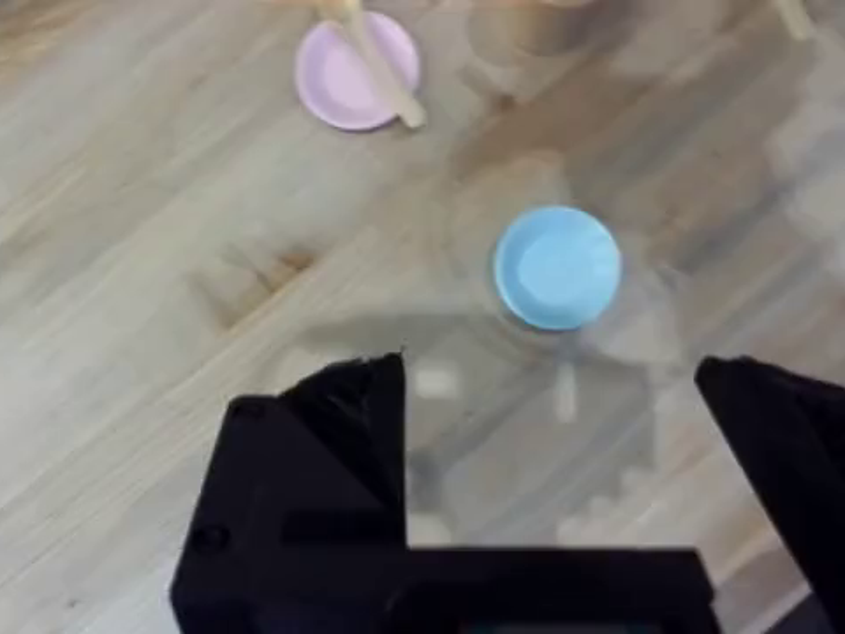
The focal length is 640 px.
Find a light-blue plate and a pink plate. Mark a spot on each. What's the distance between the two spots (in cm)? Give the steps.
Light-blue plate: pixel (558, 261), depth ≈ 41.1 cm
Pink plate: pixel (338, 97), depth ≈ 42.1 cm
Gap across the image ≈ 17.9 cm
Depth gap = 42.1 − 41.1 = 1.0 cm
Distance = √(gap across the image² + depth gap²) = √(17.9² + 1.0²) = 17.9 cm
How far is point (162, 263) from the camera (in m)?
0.416
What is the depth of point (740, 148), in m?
0.421
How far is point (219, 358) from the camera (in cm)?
41.1
